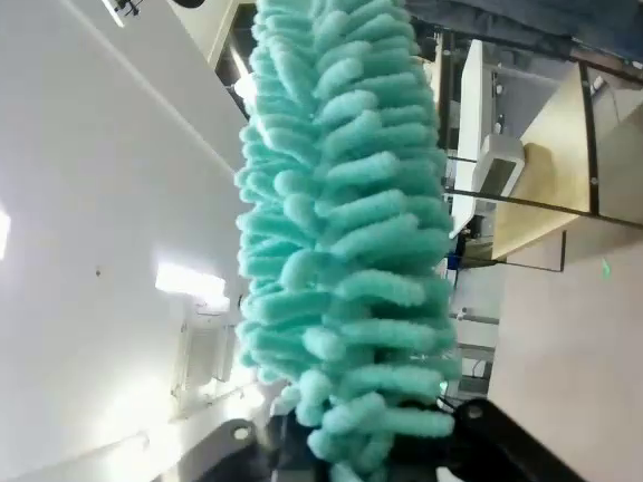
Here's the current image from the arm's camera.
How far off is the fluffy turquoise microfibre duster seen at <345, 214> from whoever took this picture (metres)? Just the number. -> 0.10
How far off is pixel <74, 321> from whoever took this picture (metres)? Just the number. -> 1.76
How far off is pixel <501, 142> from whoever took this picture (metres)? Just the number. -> 0.61
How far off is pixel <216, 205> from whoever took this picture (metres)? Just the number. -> 3.24
